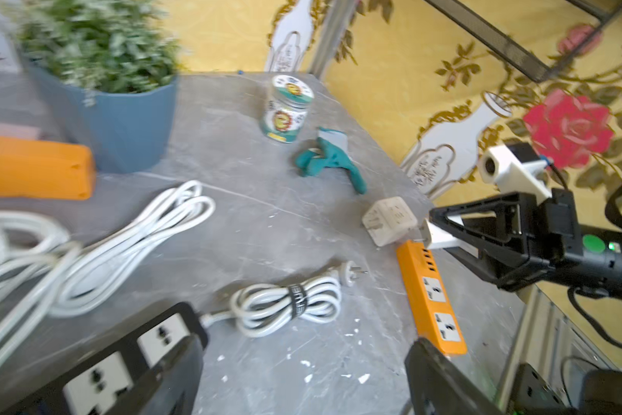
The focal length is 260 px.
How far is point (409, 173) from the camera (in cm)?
67.2
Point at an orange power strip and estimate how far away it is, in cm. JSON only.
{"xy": [436, 297], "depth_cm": 37.5}
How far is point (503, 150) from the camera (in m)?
0.27
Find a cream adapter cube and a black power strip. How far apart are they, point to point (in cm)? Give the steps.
Cream adapter cube: pixel (388, 221), depth ~ 40.0 cm
Black power strip: pixel (102, 380), depth ~ 19.6 cm
Difference across the image ~ 30.7 cm
Depth difference = 40.0 - 19.6 = 20.4 cm
Distance = sqrt(difference across the image**2 + depth difference**2) = sqrt(30.7**2 + 20.4**2) = 36.9 cm
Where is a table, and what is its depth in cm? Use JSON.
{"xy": [281, 205], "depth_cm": 40.4}
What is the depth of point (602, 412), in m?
0.25
